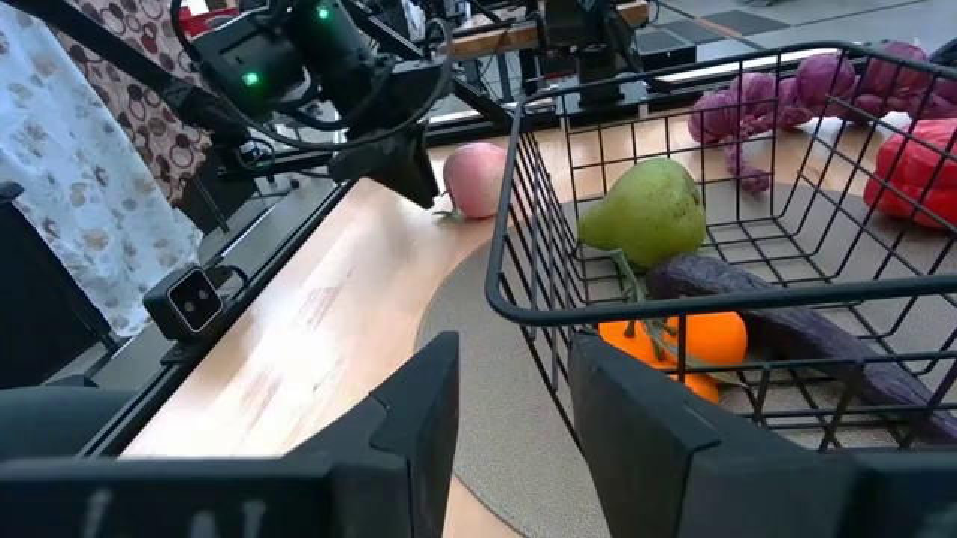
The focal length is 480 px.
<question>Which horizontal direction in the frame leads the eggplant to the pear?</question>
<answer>Left.</answer>
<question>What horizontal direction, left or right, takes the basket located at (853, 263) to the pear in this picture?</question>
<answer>Left.</answer>
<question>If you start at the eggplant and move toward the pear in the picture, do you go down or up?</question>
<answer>Up.</answer>
